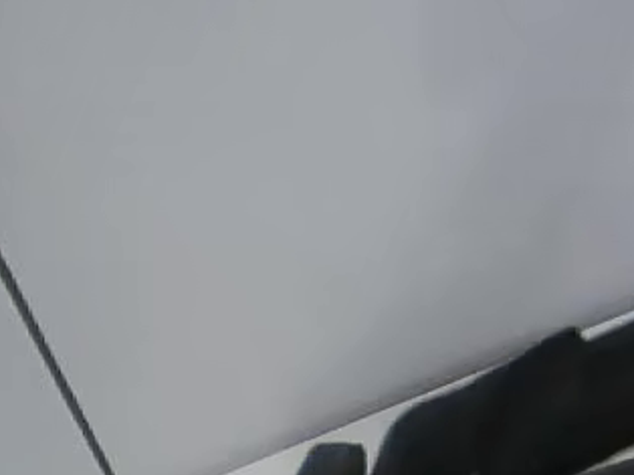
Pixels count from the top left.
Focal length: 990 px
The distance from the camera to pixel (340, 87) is 13.2 in.
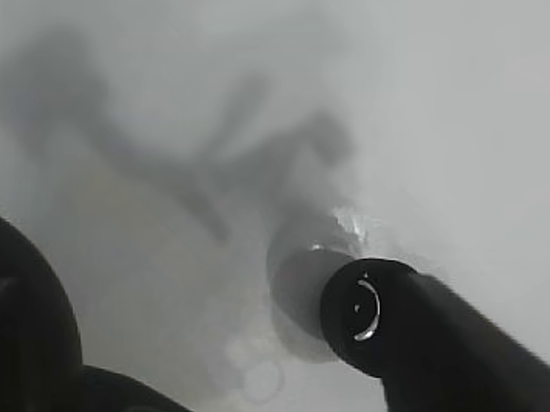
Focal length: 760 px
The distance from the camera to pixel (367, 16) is 14.6 in.
